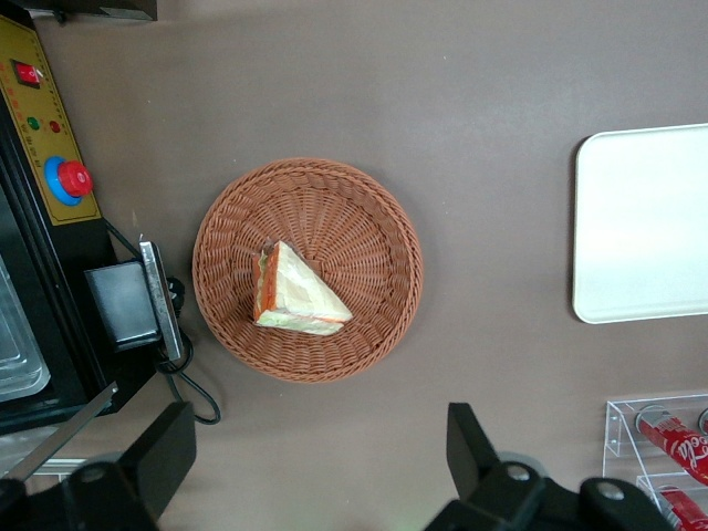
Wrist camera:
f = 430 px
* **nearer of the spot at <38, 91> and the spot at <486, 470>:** The spot at <486, 470>
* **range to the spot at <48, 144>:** 0.49m
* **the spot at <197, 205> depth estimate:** 0.58m
